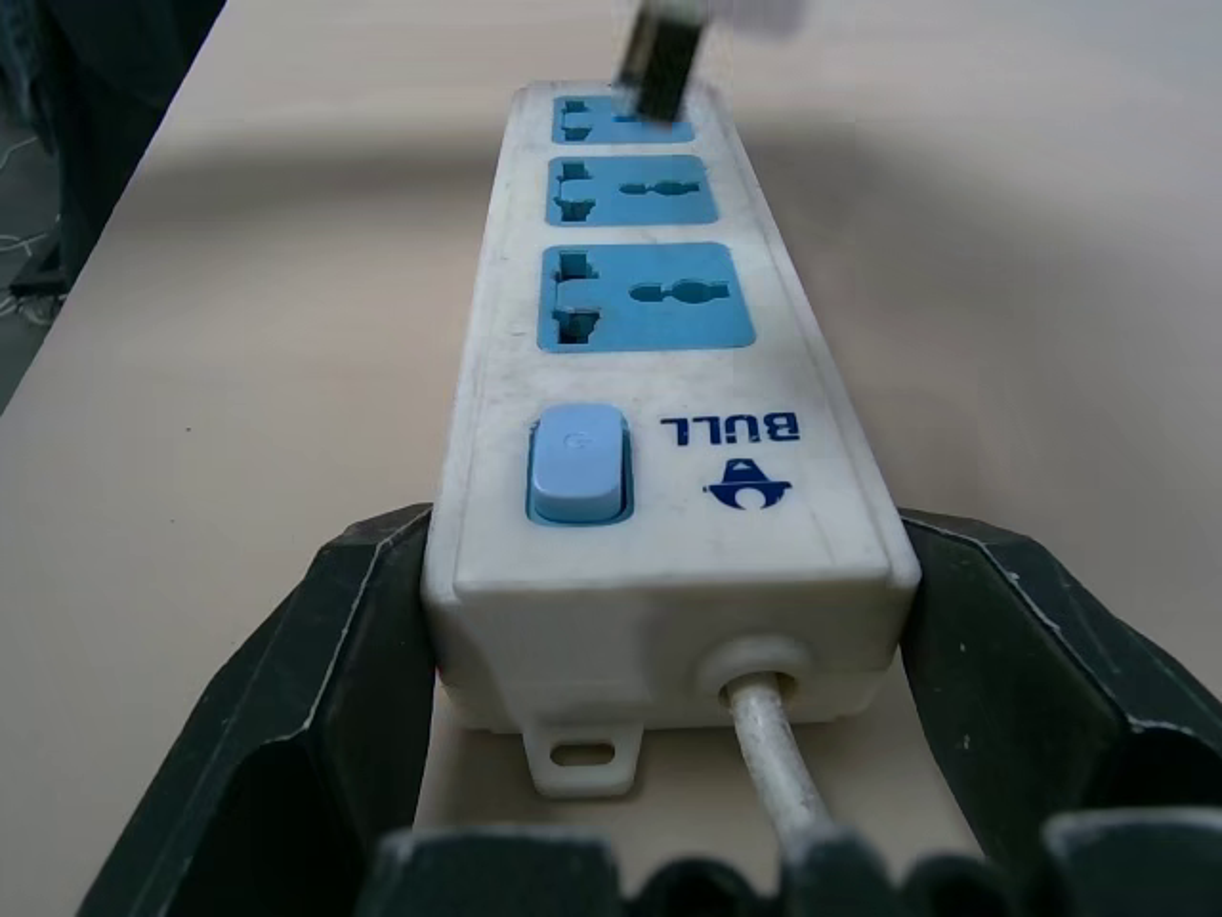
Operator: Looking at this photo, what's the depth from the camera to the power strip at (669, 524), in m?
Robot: Roughly 0.083 meters from the viewpoint.
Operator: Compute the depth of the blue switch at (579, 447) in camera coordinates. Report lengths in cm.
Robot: Somewhere near 8.7 centimeters.
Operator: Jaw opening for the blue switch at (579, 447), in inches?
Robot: 0.4 inches wide.
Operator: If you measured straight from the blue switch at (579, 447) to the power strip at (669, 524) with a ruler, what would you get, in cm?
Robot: That's roughly 1.4 centimeters.
